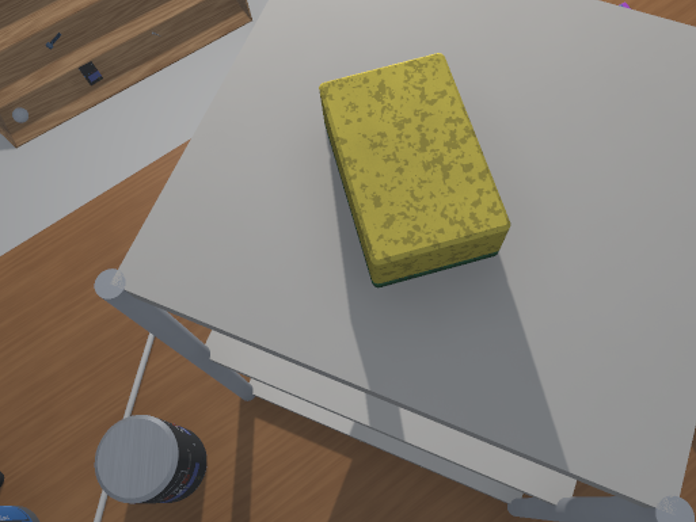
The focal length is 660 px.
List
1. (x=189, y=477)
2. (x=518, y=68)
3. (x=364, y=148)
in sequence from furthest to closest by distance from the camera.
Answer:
1. (x=189, y=477)
2. (x=518, y=68)
3. (x=364, y=148)

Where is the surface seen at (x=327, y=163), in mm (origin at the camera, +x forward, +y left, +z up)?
(365, 11, 54)

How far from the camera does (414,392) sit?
1.052 ft

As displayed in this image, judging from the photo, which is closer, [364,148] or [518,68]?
[364,148]

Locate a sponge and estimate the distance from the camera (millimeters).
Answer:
(413, 170), 318 millimeters

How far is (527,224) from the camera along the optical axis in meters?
0.347

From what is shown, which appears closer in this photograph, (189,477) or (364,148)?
(364,148)

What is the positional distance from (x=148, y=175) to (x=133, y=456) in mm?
353

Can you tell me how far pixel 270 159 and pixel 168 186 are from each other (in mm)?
58

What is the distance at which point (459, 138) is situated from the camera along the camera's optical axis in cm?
32.3

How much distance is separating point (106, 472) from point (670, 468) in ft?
1.498

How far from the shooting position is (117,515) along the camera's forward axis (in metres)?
0.670

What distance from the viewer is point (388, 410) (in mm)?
497

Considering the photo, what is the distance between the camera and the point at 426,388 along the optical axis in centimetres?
32.1

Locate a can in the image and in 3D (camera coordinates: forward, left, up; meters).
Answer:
[149,461], at (0.579, 0.171, -0.173)

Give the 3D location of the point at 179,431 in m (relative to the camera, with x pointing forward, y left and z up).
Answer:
(0.619, 0.156, -0.158)

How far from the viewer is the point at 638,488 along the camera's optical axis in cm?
30.1

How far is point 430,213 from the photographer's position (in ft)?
1.018

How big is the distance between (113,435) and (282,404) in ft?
0.556
